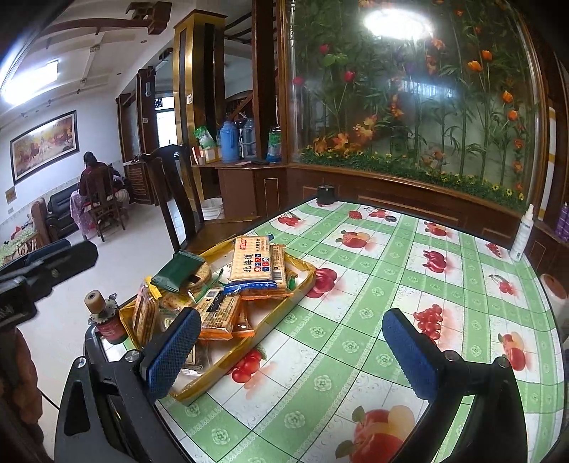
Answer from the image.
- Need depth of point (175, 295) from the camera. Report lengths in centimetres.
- 29.8 centimetres
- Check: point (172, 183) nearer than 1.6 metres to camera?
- yes
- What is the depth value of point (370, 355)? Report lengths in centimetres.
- 25.0 centimetres
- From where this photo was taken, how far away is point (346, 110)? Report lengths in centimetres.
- 118.8 centimetres
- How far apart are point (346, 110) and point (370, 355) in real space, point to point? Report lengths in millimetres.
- 1402 millimetres
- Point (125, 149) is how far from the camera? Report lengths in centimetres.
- 332.6 centimetres
